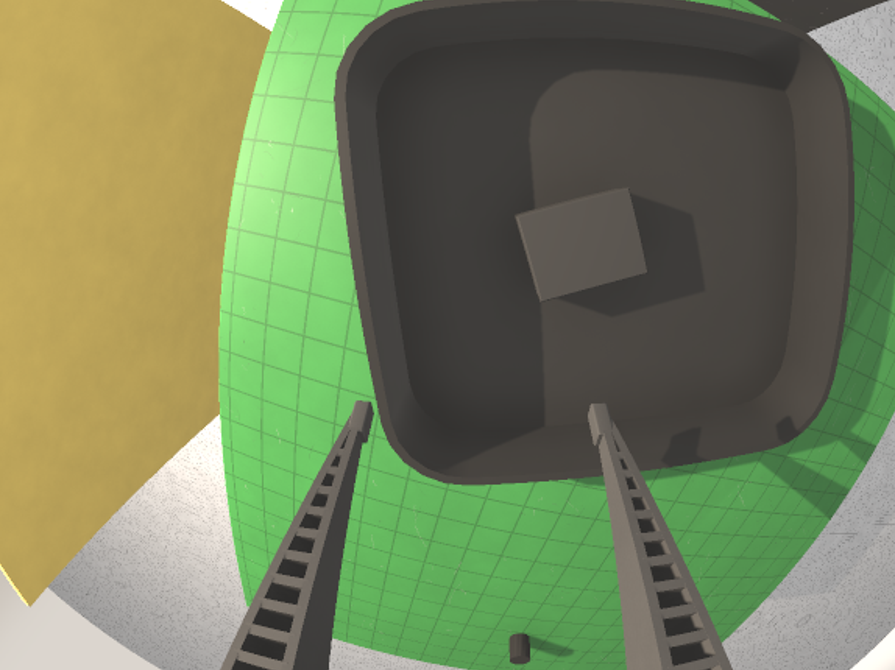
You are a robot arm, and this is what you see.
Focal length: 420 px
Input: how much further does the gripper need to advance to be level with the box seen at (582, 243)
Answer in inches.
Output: 3.6
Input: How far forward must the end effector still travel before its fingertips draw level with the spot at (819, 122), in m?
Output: 0.118
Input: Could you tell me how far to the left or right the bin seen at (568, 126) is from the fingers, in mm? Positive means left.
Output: -48
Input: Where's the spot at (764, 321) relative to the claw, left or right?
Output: right
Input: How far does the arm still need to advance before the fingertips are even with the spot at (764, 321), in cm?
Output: 9.8
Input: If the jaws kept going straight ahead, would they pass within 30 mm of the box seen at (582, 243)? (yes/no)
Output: no
